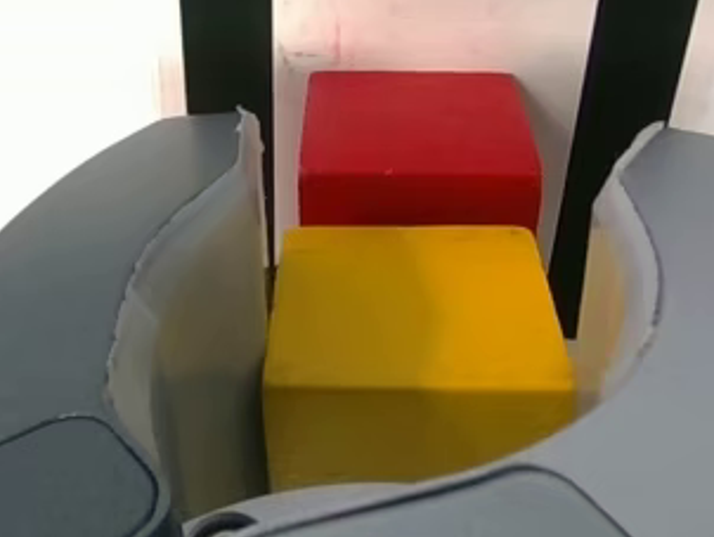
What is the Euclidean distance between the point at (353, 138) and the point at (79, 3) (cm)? 6.3 cm
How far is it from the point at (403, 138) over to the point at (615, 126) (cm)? 5.3 cm
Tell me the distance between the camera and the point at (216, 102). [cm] 18.7 cm
